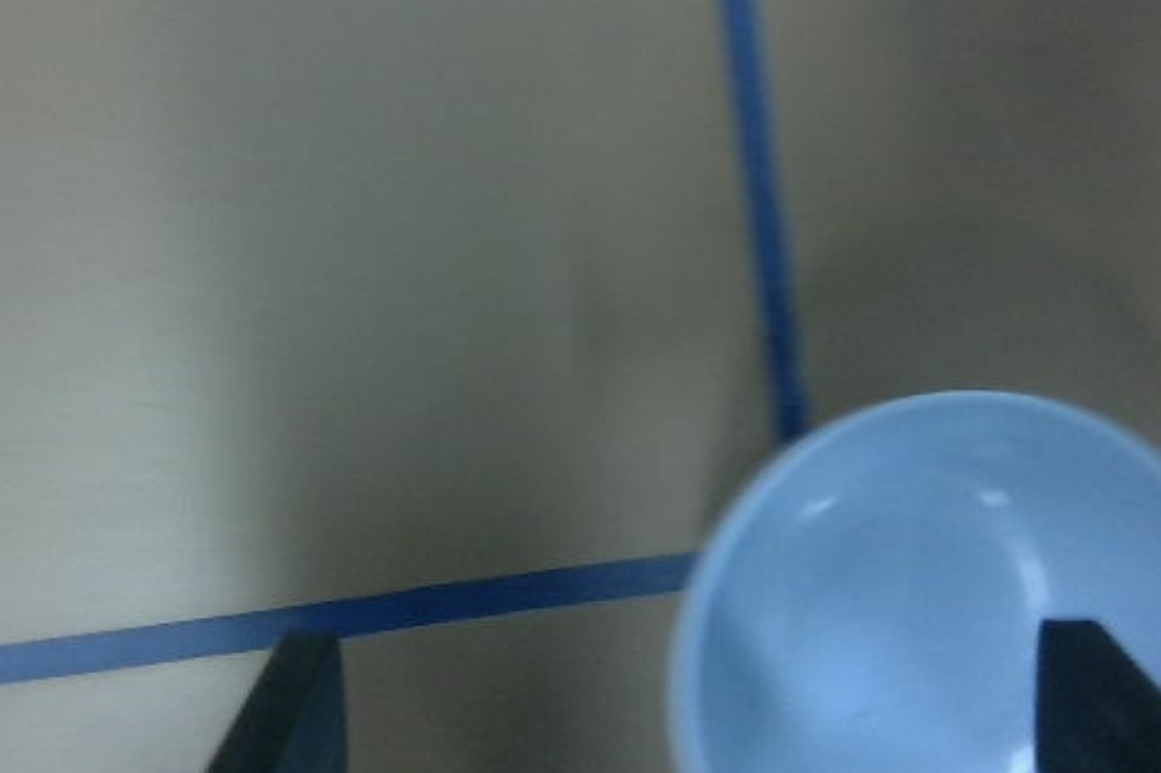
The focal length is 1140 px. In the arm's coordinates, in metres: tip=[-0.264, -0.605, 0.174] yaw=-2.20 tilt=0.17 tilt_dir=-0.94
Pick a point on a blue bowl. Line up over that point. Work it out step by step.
Blue bowl: pixel (872, 592)
Going straight down, the gripper lands at: (609, 467)
Gap right in the image ≈ 0.077 m
Gap up in the image ≈ -0.038 m
Image right, in the arm's axes = (cos(yaw), sin(yaw)) = (cos(-2.20), sin(-2.20)) = (-0.589, -0.808)
Image up, in the arm's axes = (-sin(yaw), cos(yaw)) = (0.808, -0.589)
Move = gap right * image right + gap up * image up = 0.077 * (-0.589, -0.808) + (-0.038) * (0.808, -0.589) = (-0.076, -0.040) m
Target = tip + move = (-0.264, -0.605) + (-0.076, -0.040) = (-0.340, -0.645) m
Length of the move = sqrt((-0.076)^2 + (-0.040)^2) = 0.086 m
Lined up already (within 0.02 m)? 0.086 >= 0.02, so no
